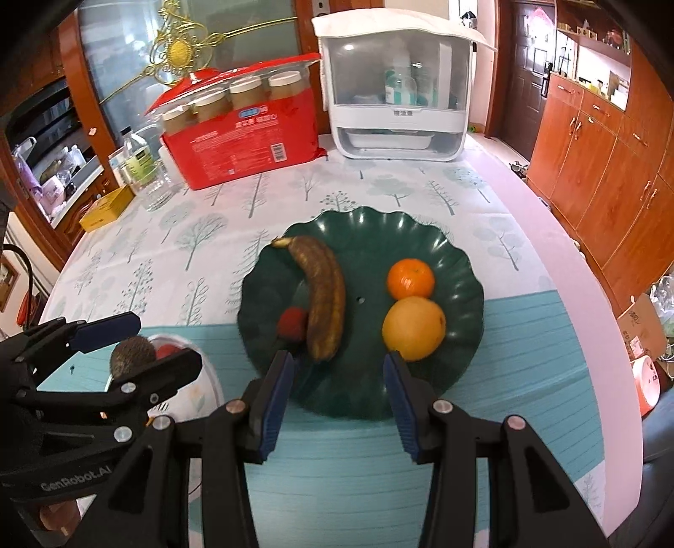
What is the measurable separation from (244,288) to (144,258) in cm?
25.7

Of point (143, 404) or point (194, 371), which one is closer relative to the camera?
point (143, 404)

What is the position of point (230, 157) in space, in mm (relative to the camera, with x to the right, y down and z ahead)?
(-200, -246, 405)

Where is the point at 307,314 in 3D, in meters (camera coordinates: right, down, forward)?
(-0.027, 0.022, 0.225)

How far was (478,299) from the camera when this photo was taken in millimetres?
219

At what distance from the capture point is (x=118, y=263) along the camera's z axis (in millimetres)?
353

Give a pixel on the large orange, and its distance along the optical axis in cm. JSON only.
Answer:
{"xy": [413, 328], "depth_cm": 18.9}

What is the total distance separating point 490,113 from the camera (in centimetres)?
201.6

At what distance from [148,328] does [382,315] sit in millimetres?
288

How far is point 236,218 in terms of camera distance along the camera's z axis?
0.369 m

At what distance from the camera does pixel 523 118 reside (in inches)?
66.79

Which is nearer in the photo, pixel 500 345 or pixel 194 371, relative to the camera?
pixel 194 371

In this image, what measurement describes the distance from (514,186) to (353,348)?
1.414 ft

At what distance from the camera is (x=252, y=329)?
9.07 inches

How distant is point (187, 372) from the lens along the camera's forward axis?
0.111 meters

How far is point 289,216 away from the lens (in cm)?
35.7

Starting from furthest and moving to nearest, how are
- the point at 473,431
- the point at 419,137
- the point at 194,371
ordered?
the point at 419,137, the point at 194,371, the point at 473,431

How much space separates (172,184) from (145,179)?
0.079 metres
